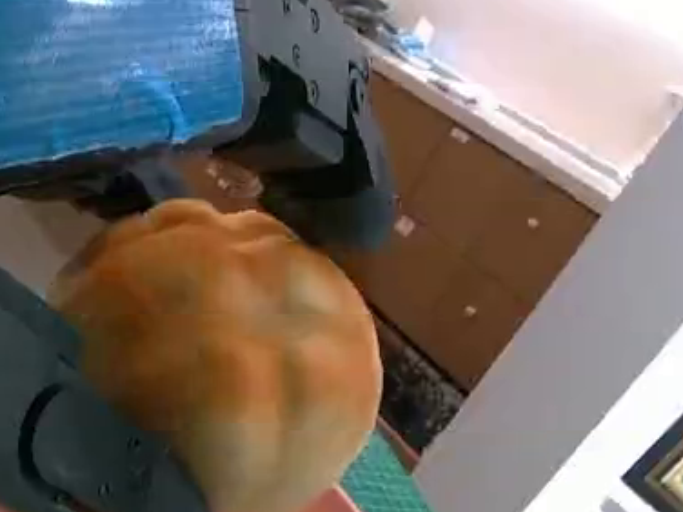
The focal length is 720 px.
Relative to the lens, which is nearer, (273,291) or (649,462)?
(273,291)

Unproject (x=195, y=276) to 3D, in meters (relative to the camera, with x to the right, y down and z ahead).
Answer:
(-0.028, 0.004, 0.132)

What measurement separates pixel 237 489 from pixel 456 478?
91.2cm

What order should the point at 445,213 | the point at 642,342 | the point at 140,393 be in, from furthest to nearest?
the point at 445,213 > the point at 642,342 > the point at 140,393

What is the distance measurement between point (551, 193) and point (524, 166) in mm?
92

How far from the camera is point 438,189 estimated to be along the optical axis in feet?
5.98

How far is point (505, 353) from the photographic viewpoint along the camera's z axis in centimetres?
96.1

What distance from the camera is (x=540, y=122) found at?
1991 mm

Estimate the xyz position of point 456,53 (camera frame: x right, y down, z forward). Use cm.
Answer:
(34.4, -61.5, 222.3)

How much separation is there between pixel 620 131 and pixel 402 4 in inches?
33.25

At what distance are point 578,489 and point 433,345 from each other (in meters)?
0.82

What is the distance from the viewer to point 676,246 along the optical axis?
846 millimetres

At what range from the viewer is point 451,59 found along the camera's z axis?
7.312ft

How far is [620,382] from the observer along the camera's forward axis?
864 mm

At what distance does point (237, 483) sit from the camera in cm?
12.7

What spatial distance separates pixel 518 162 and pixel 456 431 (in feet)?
2.88

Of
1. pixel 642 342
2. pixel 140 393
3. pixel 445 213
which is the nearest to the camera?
pixel 140 393

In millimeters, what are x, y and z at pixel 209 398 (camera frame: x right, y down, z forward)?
(-23, 25, 124)

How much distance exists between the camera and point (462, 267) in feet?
5.76

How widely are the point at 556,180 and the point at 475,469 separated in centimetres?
86.7

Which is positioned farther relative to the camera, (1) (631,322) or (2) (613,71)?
(2) (613,71)

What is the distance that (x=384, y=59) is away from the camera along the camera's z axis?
1990mm
